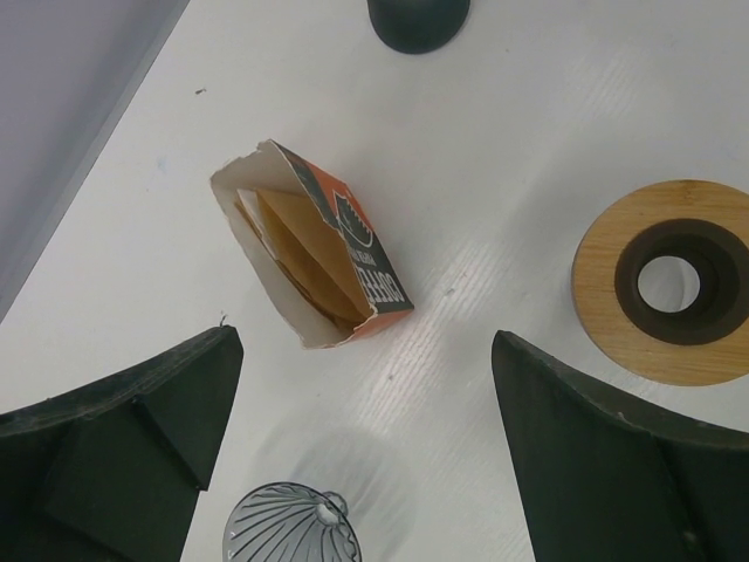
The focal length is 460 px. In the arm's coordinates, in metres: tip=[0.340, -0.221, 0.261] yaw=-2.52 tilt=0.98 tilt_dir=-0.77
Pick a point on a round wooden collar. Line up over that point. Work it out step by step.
Round wooden collar: pixel (693, 221)
Spot straight below the gripper: (452, 325)
Error right in the image: about 0.132 m
Error up in the image: about 0.053 m
Image right, in the arm's axes = (cos(yaw), sin(yaw)) = (cos(-2.52), sin(-2.52)) = (-0.813, -0.582)
Image up, in the arm's axes = (-sin(yaw), cos(yaw)) = (0.582, -0.813)
Move = error right * image right + error up * image up = 0.132 * (-0.813, -0.582) + 0.053 * (0.582, -0.813) = (-0.076, -0.120) m
New position = tip + move = (0.340, -0.221) + (-0.076, -0.120) = (0.264, -0.341) m
Length of the move = sqrt((-0.076)^2 + (-0.120)^2) = 0.142 m
Lined up to begin with (within 0.02 m)? 0.142 >= 0.02, so no
